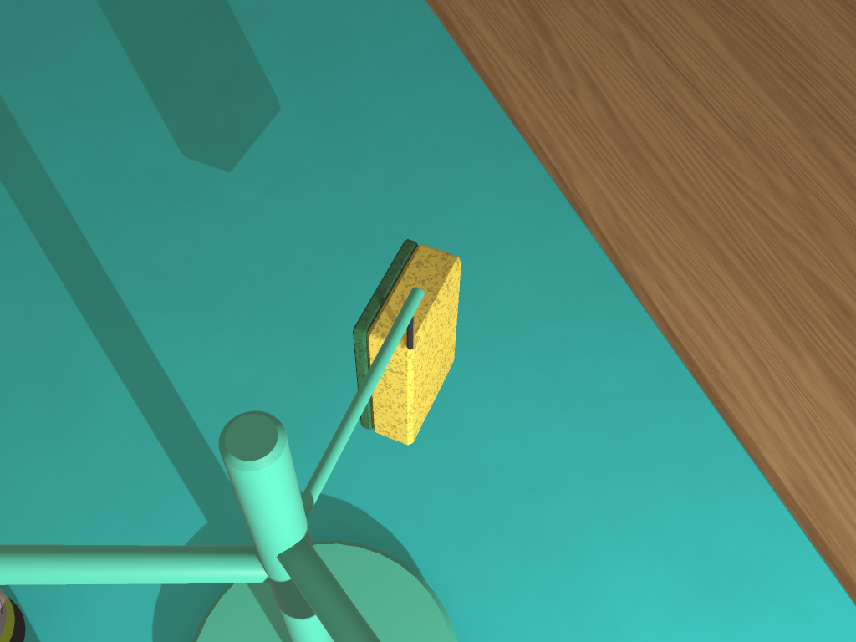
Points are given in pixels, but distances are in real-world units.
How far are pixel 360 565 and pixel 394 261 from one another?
16.7cm

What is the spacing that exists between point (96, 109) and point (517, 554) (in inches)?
17.36

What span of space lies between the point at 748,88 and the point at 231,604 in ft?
4.63

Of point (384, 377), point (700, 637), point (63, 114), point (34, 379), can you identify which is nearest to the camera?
point (384, 377)

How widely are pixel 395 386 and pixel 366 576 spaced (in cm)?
12.0

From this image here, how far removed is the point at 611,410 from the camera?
548 mm

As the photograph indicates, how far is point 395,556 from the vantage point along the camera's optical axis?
1.628 ft

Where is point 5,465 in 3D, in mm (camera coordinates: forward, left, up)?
(522, 236, -80)

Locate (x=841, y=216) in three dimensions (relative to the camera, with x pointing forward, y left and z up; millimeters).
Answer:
(1441, -635, 160)

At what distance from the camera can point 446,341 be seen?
44.6 centimetres

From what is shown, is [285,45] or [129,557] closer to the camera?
[129,557]

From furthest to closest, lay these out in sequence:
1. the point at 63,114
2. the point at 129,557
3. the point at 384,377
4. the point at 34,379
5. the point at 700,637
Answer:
the point at 63,114 → the point at 34,379 → the point at 700,637 → the point at 384,377 → the point at 129,557

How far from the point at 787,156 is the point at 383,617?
1.28 meters

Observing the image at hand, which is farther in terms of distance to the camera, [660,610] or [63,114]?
[63,114]

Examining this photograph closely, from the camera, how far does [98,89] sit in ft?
2.28

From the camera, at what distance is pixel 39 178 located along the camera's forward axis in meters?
0.64

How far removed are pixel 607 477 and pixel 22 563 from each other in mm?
322

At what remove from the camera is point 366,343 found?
39.6cm

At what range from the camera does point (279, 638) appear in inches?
18.01

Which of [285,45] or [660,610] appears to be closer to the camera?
[660,610]

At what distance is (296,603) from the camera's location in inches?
13.23

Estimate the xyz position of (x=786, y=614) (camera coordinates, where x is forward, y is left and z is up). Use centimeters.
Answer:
(48.2, -18.4, -15.1)

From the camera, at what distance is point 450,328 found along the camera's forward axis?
44.2cm
